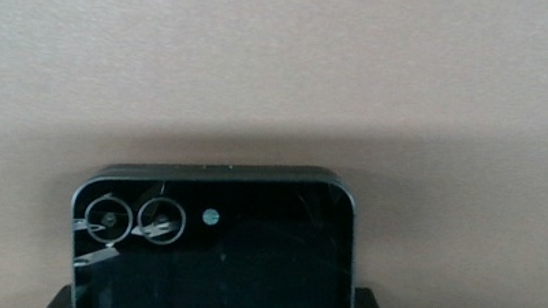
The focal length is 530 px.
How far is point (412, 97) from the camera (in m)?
0.151
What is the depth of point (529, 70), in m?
0.153
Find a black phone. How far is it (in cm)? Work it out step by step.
Pixel: (213, 271)
Endpoints: (74, 297), (351, 297)
Size in pixels = 351 - 74 = 277 px
Real size ≈ 6.9 cm
Distance from the camera = focal length * real size / size in pixels = 530 * 6.9 / 277 = 13.2 cm
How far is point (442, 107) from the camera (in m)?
0.152
